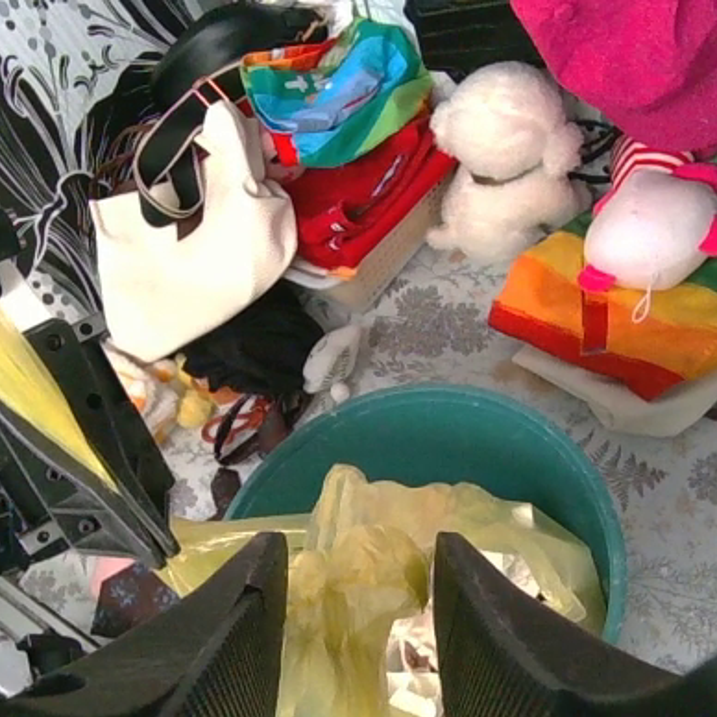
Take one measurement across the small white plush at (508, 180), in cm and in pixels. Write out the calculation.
Real span ≈ 20.6 cm
Edge pixels: (506, 260), (513, 62)
Span in the image = √((513 − 506)² + (260 − 62)²) = 198 px
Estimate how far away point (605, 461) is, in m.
0.678
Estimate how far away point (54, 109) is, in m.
0.823
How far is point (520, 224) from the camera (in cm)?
77.7
